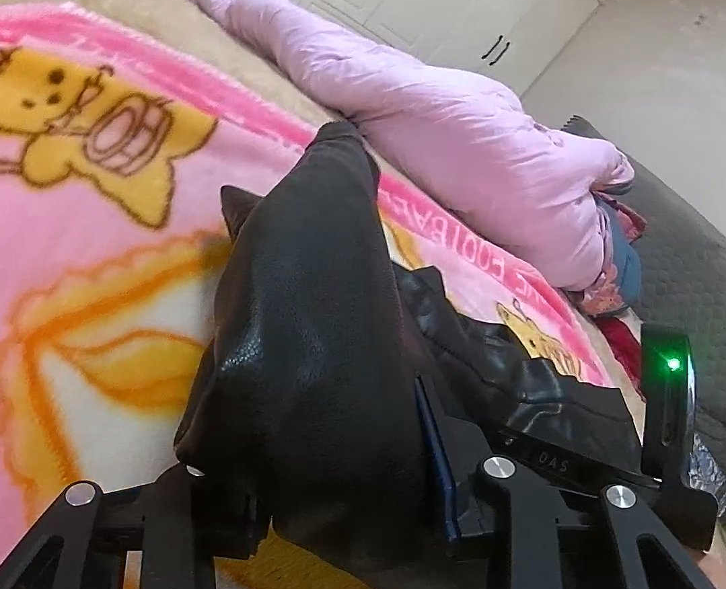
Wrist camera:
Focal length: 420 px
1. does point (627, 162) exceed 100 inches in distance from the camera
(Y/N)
N
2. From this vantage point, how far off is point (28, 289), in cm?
about 13.9 centimetres
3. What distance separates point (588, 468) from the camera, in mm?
about 164 millimetres
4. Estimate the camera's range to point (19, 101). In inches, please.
about 7.7 inches
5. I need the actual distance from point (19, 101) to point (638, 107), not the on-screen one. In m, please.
about 2.515 metres
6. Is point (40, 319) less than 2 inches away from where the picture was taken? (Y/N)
N
